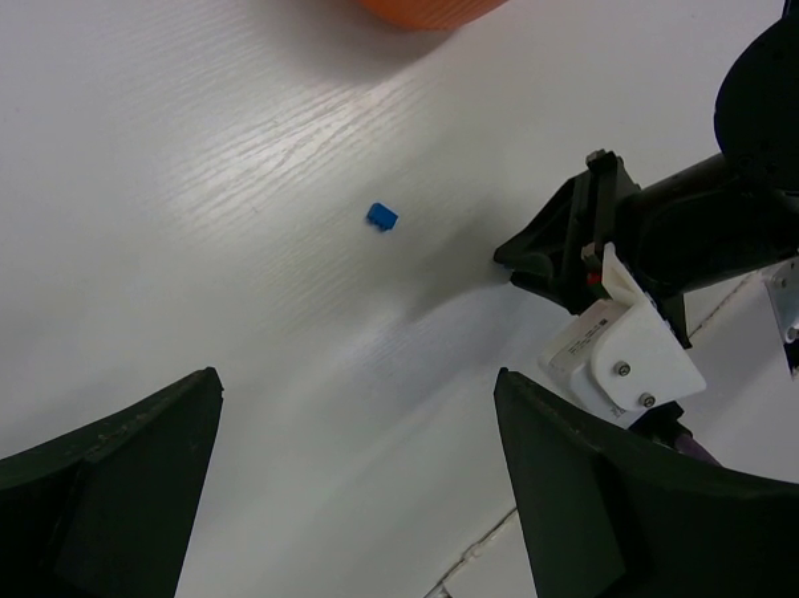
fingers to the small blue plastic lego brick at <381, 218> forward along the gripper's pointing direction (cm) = 16.8
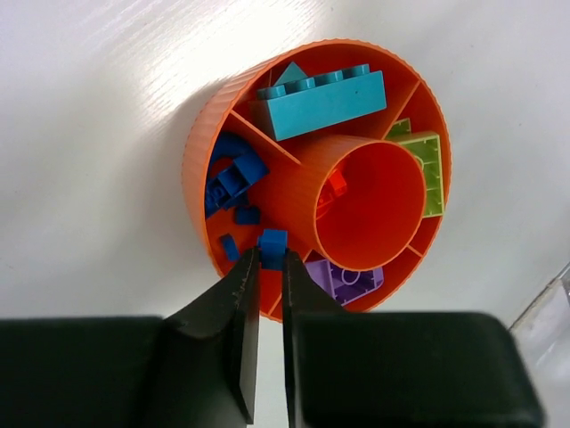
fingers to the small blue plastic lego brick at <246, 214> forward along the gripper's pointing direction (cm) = 6.2
